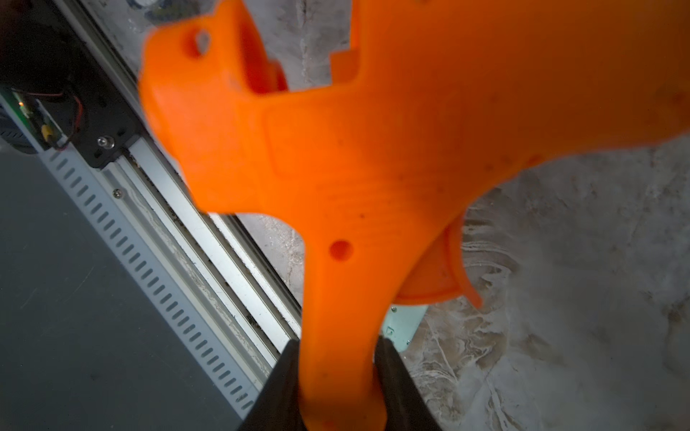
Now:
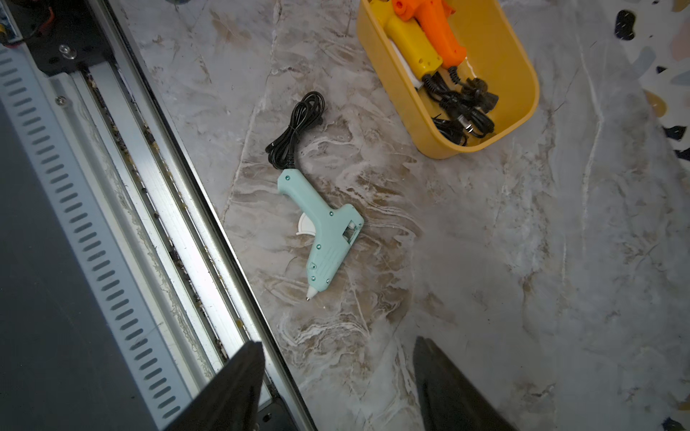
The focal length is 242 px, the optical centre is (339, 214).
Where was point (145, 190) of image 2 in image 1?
[210, 262]
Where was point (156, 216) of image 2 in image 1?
[226, 284]
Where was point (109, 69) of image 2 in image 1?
[145, 144]
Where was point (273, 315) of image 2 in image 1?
hidden
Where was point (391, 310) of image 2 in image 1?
[482, 355]
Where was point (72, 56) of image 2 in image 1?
[111, 144]
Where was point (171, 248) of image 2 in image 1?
[248, 312]
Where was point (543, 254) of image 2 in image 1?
out of view
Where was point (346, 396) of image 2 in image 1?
out of view
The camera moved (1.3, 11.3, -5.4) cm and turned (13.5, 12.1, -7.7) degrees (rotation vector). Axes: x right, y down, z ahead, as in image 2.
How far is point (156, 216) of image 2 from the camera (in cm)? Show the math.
Same point in image 1: (226, 284)
Lens distortion: small
With the camera's turn undone = (226, 284) rotated by (-13.5, -12.1, 7.7) degrees = (123, 343)
Parallax in y = 343 - 216 = 127 px
Pixels from centre = 343 - 214 = 129 px
Depth = (focal length * move down - pixels from centre * move ahead) / parallax = (242 * 11.3 - 129 * (-5.4)) / 127 = (2734.6 - (-696.6)) / 127 = 3431.2 / 127 = 27.0 cm
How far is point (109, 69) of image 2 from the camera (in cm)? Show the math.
Same point in image 1: (145, 144)
Lens distortion: small, but non-square pixels can throw off triangulation
Depth ≈ 27.9 cm
